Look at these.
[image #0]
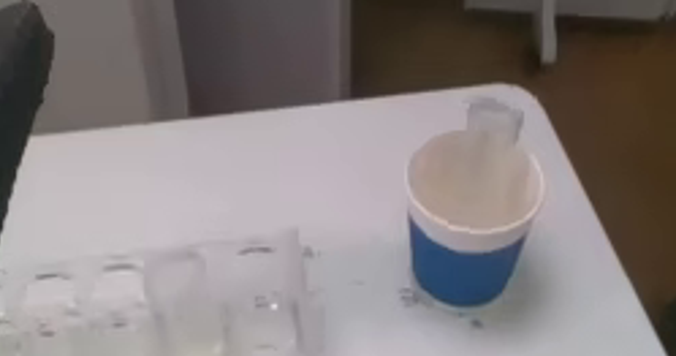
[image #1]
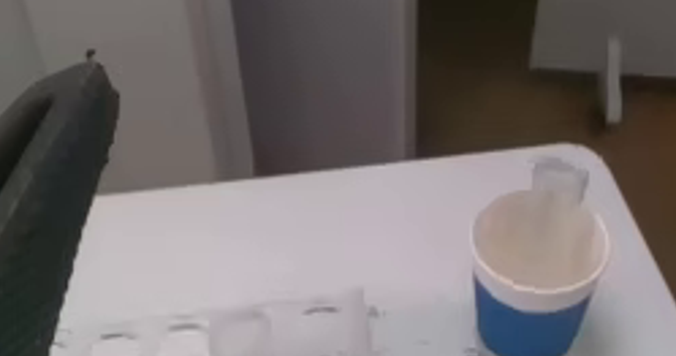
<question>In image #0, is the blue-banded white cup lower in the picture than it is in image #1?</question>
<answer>no</answer>
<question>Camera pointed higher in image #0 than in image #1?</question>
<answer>no</answer>
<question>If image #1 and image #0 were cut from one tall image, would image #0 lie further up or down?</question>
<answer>down</answer>
